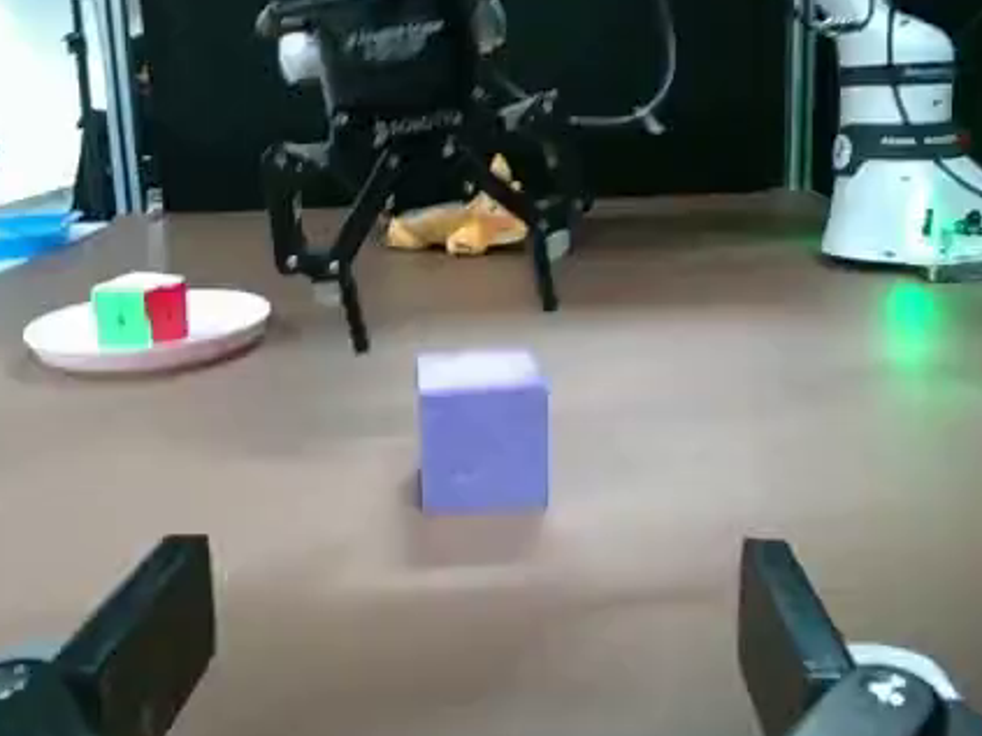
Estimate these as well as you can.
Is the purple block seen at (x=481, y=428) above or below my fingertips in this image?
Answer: In the image, the purple block seen at (x=481, y=428) is above the fingertips.
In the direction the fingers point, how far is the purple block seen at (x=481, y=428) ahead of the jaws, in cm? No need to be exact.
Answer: That'd be 25 cm.
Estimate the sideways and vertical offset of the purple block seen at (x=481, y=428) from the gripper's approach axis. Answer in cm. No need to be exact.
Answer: Move 2 cm to the left and 6 cm down.
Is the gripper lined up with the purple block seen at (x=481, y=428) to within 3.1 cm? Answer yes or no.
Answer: No
